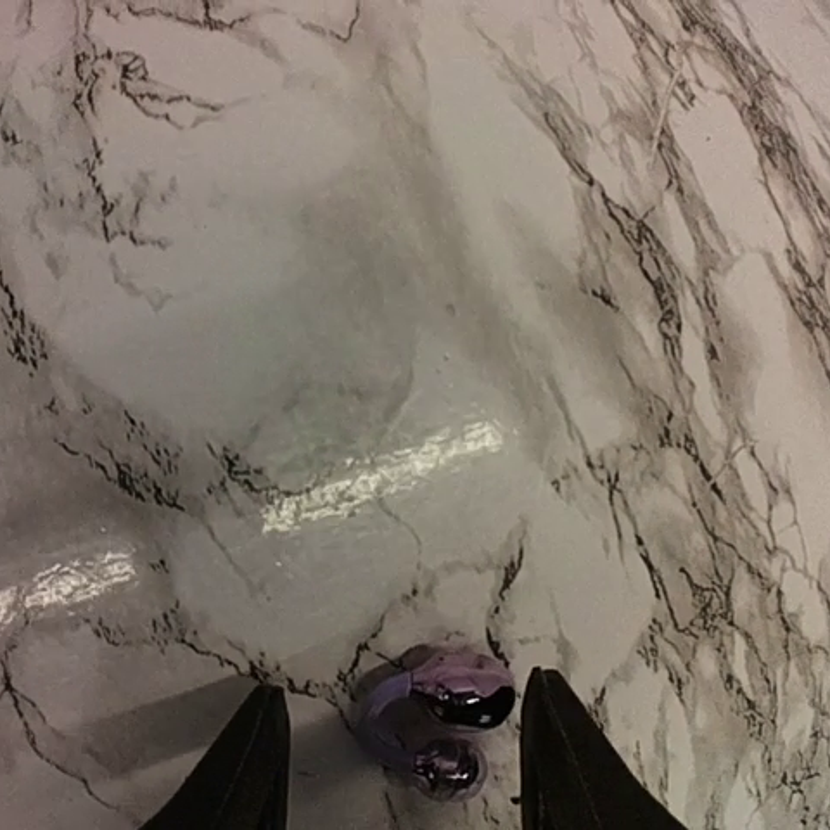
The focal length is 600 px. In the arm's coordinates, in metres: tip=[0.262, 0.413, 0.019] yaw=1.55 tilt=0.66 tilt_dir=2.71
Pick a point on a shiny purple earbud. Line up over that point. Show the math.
Shiny purple earbud: at (469, 692)
Going straight down, the gripper lands at: (384, 707)
Error right in the image ≈ 0.013 m
Error up in the image ≈ 0.003 m
Image right, in the arm's axes = (cos(yaw), sin(yaw)) = (cos(1.55), sin(1.55)) = (0.021, 1.000)
Image up, in the arm's axes = (-sin(yaw), cos(yaw)) = (-1.000, 0.021)
Move = error right × image right + error up × image up = 0.013 × (0.021, 1.000) + 0.003 × (-1.000, 0.021) = (-0.003, 0.013) m
New position = tip + move = (0.262, 0.413) + (-0.003, 0.013) = (0.259, 0.426) m
Distance to move = √((-0.003)² + 0.013²) = 0.013 m
Lined up to begin with (within 0.02 m)? 0.013 < 0.02, so yes
